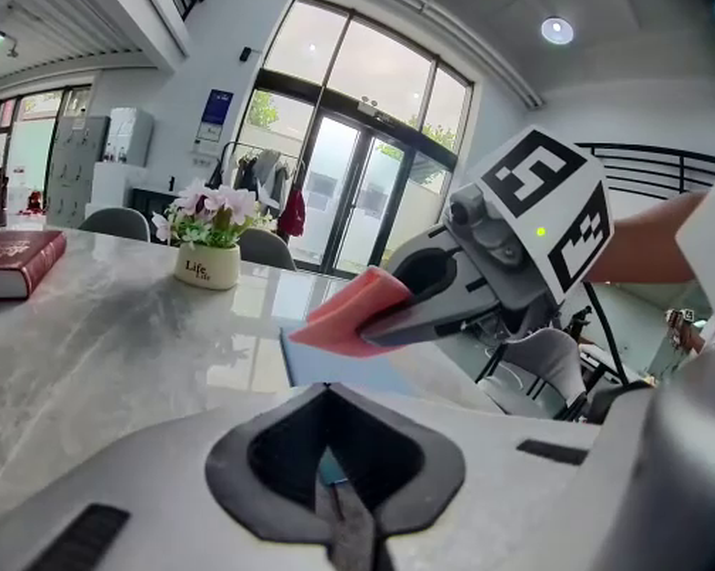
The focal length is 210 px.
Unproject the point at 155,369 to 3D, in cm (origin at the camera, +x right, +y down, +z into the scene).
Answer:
(-19.3, 8.6, 14.6)

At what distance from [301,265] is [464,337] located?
8.953 ft

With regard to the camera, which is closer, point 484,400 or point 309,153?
point 484,400

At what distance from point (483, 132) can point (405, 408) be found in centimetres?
491.0

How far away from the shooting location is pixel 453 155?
11.509ft

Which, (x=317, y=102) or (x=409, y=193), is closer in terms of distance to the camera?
(x=317, y=102)

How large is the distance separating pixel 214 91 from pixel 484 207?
3399mm

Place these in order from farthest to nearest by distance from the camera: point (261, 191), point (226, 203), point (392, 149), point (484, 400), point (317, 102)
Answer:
1. point (392, 149)
2. point (317, 102)
3. point (261, 191)
4. point (484, 400)
5. point (226, 203)

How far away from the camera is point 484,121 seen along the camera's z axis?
321.7 centimetres

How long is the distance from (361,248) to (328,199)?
0.968 m

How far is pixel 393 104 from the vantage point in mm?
2875

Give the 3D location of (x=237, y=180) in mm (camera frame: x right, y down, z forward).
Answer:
(-1373, -1247, 2097)

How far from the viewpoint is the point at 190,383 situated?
15.7 cm

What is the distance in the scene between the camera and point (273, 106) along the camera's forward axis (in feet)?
7.677

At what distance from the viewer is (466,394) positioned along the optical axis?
0.993 feet

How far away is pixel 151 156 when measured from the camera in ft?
5.528

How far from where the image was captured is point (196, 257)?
0.305 meters

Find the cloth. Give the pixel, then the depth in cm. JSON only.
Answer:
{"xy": [348, 313], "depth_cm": 15.4}
